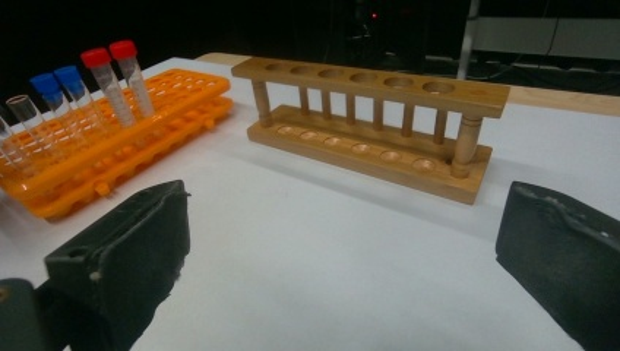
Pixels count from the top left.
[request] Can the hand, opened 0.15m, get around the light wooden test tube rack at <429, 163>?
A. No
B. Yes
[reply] B.
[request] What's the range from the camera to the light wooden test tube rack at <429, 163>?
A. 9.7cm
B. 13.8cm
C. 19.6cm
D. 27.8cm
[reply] D.
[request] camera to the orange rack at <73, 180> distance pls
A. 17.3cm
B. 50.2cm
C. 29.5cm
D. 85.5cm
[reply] C.
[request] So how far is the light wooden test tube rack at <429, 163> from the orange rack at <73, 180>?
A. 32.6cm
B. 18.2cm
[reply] A.
